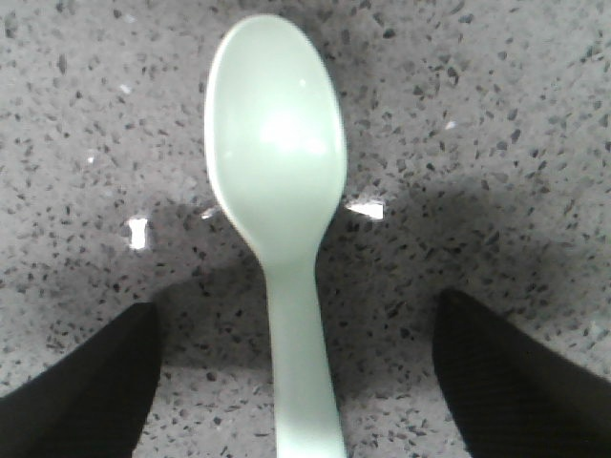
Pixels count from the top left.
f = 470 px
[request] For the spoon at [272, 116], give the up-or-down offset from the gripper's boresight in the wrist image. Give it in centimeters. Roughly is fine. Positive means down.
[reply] -5
